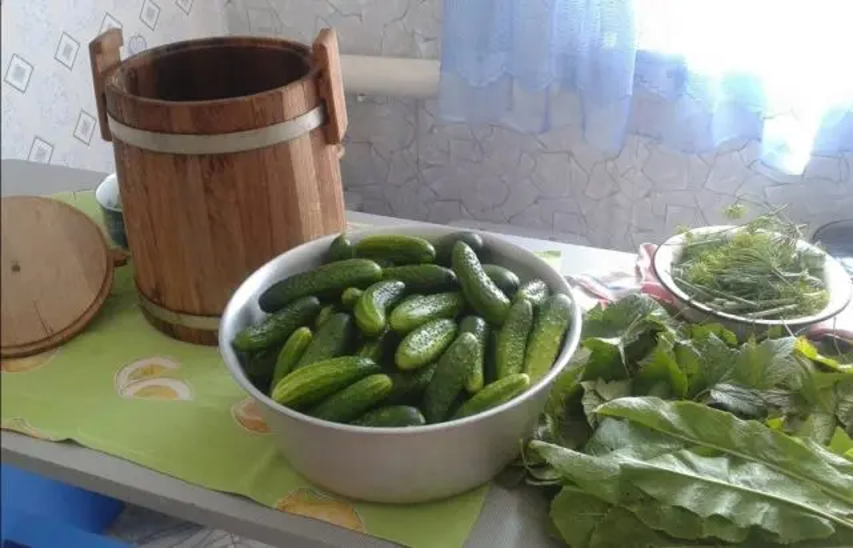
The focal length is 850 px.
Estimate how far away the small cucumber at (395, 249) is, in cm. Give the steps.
Endpoints: (354, 249), (435, 249)
Physical span ≈ 6.4 cm
Span in the image = 435 - 354 = 81 px
Distance from the camera = focal length · physical span / span in the image = 850 · 6.4 / 81 = 67.2 cm
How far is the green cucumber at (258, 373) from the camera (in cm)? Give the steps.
Endpoints: (268, 348), (268, 394)
Physical span ≈ 3.1 cm
Span in the image = 394 - 348 = 46 px
Distance from the camera = focal length · physical span / span in the image = 850 · 3.1 / 46 = 57.3 cm
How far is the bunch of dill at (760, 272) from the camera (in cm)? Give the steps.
Endpoints: (672, 266), (819, 265)
Physical span ≈ 11.9 cm
Span in the image = √((819 - 672)² + (266 - 265)²) = 147 px
Distance from the camera = focal length · physical span / span in the image = 850 · 11.9 / 147 = 68.8 cm
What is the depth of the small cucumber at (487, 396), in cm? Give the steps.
Endpoints: (454, 415), (530, 382)
Physical span ≈ 5.2 cm
Span in the image = √((530 - 454)² + (415 - 382)²) = 83 px
Distance from the camera = focal length · physical span / span in the image = 850 · 5.2 / 83 = 53.3 cm
